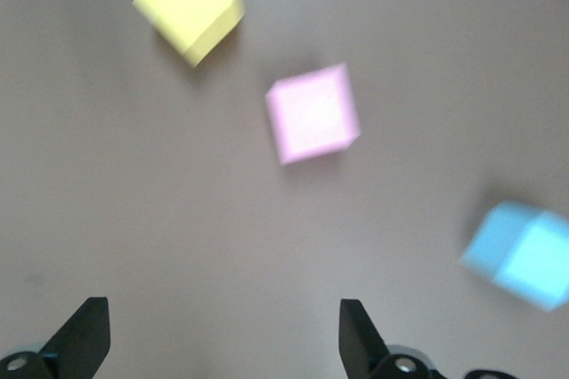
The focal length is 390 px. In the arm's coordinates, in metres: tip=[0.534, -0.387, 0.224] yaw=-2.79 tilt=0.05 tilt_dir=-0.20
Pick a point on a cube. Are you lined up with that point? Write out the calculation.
Cube: at (518, 249)
Where the gripper would land: (248, 220)
Error right in the picture ≈ 0.231 m
Error up in the picture ≈ -0.017 m
Picture right, in the arm's axes = (cos(yaw), sin(yaw)) = (cos(-2.79), sin(-2.79)) = (-0.939, -0.344)
Picture up, in the arm's axes = (-sin(yaw), cos(yaw)) = (0.344, -0.939)
Move = error right × picture right + error up × picture up = 0.231 × (-0.939, -0.344) + (-0.017) × (0.344, -0.939) = (-0.223, -0.064) m
Goal = tip + move = (0.534, -0.387) + (-0.223, -0.064) = (0.311, -0.451) m
Length of the move = √((-0.223)² + (-0.064)²) = 0.232 m
Lined up (within 0.02 m)? 0.232 ≥ 0.02, so no
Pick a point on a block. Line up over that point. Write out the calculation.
Block: at (190, 1)
Where the gripper would land: (248, 220)
Error right in the picture ≈ -0.042 m
Error up in the picture ≈ 0.194 m
Picture right, in the arm's axes = (cos(yaw), sin(yaw)) = (cos(-2.79), sin(-2.79)) = (-0.939, -0.344)
Picture up, in the arm's axes = (-sin(yaw), cos(yaw)) = (0.344, -0.939)
Move = error right × picture right + error up × picture up = -0.042 × (-0.939, -0.344) + 0.194 × (0.344, -0.939) = (0.106, -0.168) m
Goal = tip + move = (0.534, -0.387) + (0.106, -0.168) = (0.640, -0.555) m
Length of the move = √(0.106² + (-0.168)²) = 0.199 m
Lined up before moving (within 0.02 m)? 0.199 ≥ 0.02, so no
